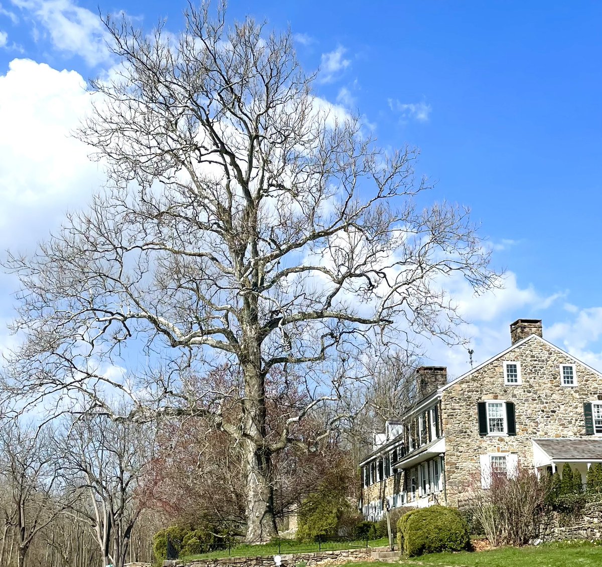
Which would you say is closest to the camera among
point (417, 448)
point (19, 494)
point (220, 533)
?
point (220, 533)

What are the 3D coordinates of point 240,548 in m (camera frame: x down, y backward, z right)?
(7.79, -20.44, -1.78)

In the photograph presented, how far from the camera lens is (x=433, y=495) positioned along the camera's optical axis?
96.2 ft

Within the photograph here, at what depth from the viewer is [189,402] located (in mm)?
20797

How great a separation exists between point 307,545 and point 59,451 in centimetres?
2034

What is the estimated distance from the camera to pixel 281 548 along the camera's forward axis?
64.6ft

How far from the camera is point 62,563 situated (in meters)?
52.9

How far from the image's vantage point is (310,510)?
2652cm

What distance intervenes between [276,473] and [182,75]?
13110mm

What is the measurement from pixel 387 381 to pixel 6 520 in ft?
87.3

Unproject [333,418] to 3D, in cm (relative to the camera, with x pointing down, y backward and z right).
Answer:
(433, -2223, 103)

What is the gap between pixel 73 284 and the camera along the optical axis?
20453 mm

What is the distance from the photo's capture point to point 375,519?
3962 centimetres

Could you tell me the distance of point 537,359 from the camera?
1152 inches

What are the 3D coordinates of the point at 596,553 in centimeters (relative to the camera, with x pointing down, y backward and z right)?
(573, -1476, 628)

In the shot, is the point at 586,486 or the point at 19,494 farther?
the point at 19,494

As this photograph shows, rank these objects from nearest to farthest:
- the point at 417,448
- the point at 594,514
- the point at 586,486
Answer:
the point at 594,514 → the point at 586,486 → the point at 417,448

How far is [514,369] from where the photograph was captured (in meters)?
29.1

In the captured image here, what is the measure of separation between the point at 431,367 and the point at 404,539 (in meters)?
16.2

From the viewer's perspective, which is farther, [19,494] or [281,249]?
[19,494]

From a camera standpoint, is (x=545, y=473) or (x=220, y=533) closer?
(x=545, y=473)

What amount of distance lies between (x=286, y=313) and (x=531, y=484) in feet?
27.5

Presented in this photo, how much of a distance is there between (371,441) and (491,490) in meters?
6.24
